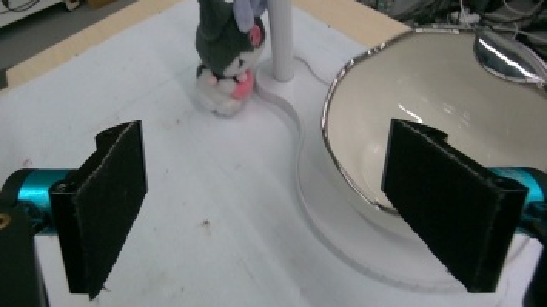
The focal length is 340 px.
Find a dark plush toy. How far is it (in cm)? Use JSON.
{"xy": [230, 47], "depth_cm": 26.9}
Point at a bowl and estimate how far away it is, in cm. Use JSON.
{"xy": [418, 80], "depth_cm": 23.9}
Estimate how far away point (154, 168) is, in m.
0.310
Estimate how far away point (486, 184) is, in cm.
6.7
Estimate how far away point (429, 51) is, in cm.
22.2
